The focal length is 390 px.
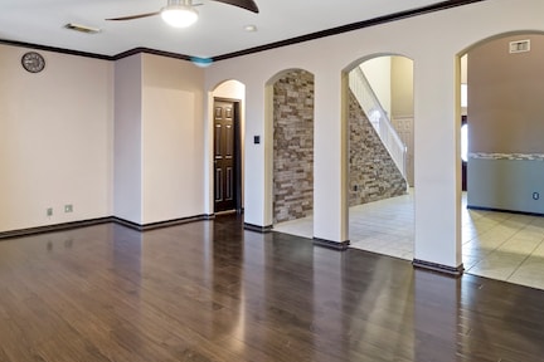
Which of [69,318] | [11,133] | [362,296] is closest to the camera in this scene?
[69,318]

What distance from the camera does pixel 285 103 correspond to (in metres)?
6.45

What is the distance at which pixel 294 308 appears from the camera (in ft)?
10.7

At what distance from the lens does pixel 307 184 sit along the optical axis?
7.09 metres

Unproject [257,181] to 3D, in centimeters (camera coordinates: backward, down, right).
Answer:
(-595, -1, -24)

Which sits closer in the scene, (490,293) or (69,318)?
(69,318)

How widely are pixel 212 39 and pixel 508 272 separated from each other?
4.43m

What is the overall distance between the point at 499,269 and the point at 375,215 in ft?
9.77

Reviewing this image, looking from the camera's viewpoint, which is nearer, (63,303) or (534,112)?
(63,303)

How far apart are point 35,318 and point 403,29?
446 cm

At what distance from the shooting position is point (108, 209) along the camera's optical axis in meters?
6.36

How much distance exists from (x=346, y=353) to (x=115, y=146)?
16.6ft

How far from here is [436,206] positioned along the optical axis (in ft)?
14.0

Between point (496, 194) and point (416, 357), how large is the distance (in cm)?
617

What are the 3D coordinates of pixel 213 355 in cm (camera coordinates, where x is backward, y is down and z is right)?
(-254, 109, -38)

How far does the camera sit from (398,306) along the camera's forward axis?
340 cm

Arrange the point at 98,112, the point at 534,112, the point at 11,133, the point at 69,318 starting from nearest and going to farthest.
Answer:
the point at 69,318 → the point at 11,133 → the point at 98,112 → the point at 534,112

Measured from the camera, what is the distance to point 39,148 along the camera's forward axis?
17.9 feet

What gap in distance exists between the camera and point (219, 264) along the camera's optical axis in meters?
4.31

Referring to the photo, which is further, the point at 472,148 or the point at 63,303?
the point at 472,148

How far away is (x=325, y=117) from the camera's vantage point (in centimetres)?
506

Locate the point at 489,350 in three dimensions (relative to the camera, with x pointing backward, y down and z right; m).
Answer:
(-2.74, 1.08, 1.39)

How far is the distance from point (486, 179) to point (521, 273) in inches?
159
